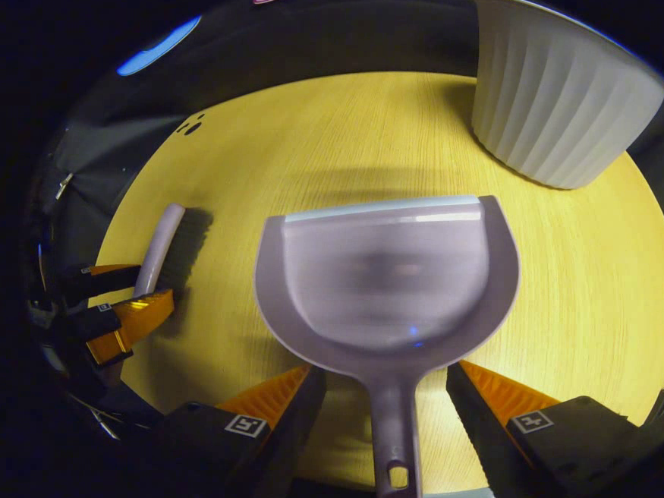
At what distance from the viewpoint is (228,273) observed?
26.9 centimetres

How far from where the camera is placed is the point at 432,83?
0.342 m

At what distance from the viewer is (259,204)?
0.297 meters

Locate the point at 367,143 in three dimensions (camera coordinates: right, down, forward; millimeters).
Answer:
(40, -158, 294)

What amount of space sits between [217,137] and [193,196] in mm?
181

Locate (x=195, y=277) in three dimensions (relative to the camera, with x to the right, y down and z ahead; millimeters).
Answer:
(-184, 38, 286)

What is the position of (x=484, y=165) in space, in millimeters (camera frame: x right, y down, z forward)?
(175, -120, 234)

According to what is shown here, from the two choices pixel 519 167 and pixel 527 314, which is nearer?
pixel 527 314

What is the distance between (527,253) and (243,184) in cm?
36.3

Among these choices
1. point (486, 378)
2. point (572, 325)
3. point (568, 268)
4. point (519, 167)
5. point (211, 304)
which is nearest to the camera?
point (486, 378)

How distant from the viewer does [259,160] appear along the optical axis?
33.7 cm

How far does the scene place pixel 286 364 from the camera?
0.209 meters

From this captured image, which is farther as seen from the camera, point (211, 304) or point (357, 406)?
point (211, 304)

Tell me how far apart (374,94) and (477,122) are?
212 millimetres

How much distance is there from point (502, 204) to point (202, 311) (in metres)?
0.374

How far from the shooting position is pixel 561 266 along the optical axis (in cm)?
16.2

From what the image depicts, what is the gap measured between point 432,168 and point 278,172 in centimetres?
19.9

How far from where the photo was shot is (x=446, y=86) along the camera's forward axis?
32.9cm

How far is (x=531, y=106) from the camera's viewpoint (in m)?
0.123

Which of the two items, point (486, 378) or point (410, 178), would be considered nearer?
point (486, 378)

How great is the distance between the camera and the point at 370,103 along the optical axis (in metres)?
0.338

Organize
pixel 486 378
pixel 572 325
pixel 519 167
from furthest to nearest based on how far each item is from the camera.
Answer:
pixel 519 167
pixel 572 325
pixel 486 378

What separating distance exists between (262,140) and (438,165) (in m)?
0.283
